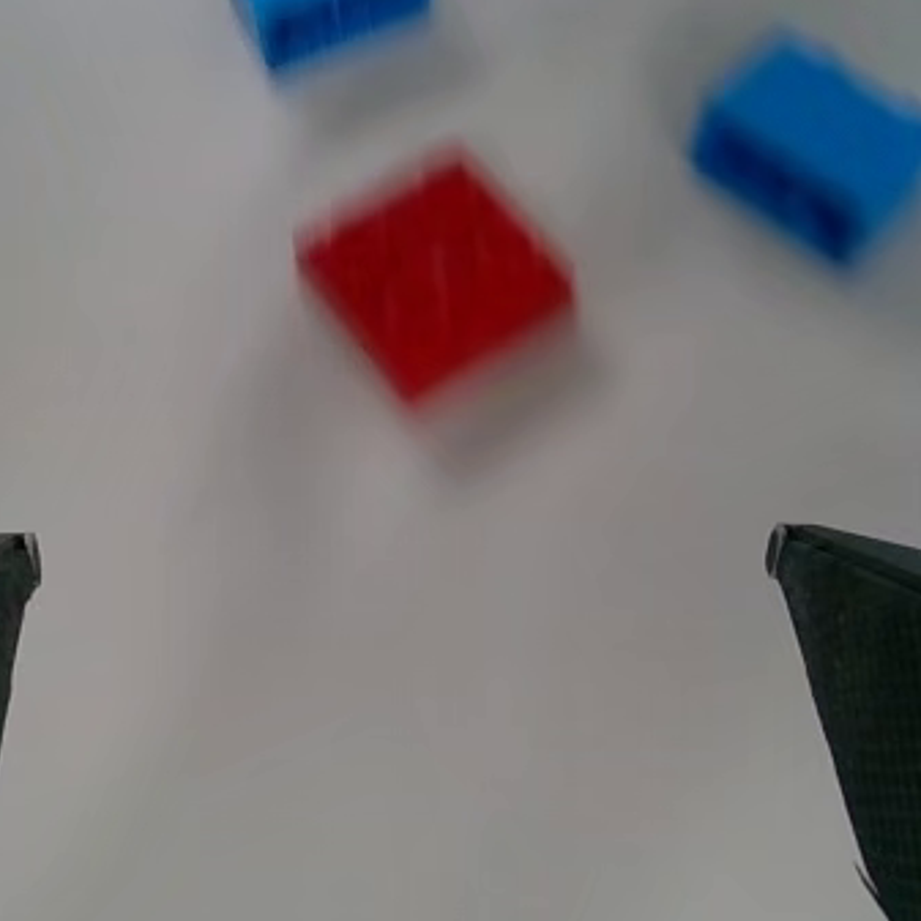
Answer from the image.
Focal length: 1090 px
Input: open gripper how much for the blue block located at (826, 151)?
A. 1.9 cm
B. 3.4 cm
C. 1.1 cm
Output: B. 3.4 cm
